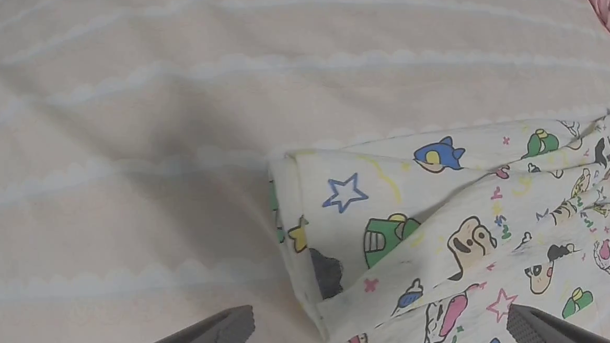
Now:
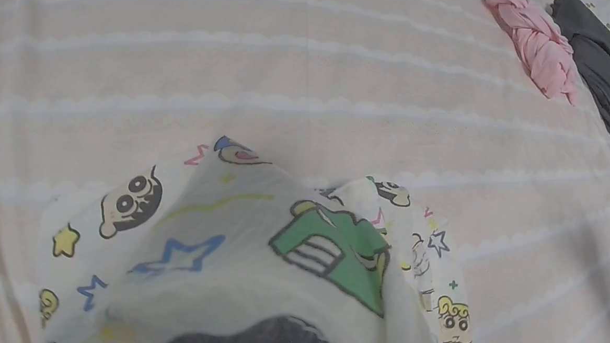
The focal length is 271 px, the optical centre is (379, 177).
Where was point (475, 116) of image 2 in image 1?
[591, 63]
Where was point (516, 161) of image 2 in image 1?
out of view
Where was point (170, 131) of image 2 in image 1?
[439, 81]
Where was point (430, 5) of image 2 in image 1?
out of view
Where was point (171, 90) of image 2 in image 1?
[419, 46]
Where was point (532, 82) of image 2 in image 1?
[608, 31]
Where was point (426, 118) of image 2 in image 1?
[570, 66]
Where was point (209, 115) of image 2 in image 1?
[460, 67]
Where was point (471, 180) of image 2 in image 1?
[604, 111]
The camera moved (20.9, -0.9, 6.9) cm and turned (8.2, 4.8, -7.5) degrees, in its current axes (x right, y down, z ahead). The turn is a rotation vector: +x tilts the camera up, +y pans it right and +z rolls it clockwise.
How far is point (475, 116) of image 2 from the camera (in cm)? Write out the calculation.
In image 1: (591, 63)
Lens distortion: too large to triangulate
Depth ~ 33.1 cm
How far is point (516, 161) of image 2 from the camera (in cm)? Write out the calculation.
In image 1: out of view, so can't triangulate
Depth ~ 33.5 cm
